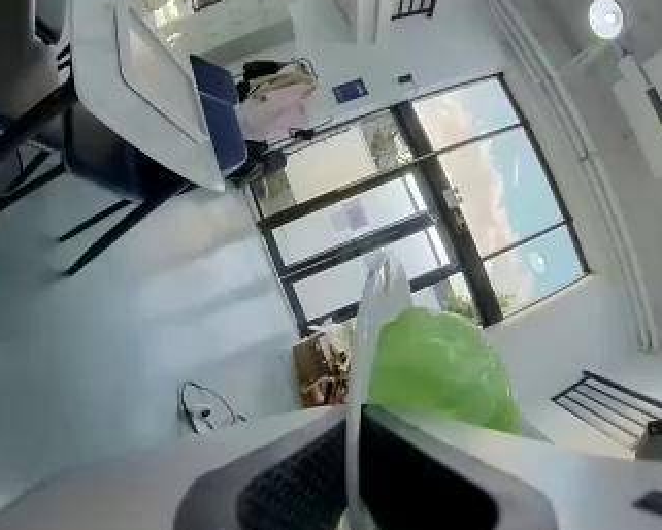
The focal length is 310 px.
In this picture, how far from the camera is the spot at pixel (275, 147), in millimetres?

3930

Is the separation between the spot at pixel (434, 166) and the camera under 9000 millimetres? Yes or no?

Yes.

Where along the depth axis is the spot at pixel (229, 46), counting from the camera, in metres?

3.754

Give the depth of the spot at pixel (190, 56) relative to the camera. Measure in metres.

1.343

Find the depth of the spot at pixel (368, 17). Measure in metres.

3.535

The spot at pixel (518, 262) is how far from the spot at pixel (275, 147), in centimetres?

383.3

